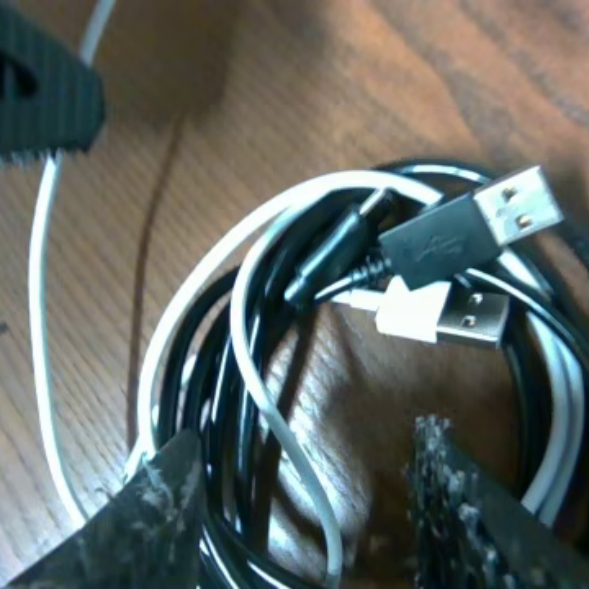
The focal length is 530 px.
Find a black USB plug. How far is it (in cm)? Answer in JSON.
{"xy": [457, 236], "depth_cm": 10.4}
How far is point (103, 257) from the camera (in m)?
0.151
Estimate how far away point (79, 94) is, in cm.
11.2
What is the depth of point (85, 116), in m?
0.114
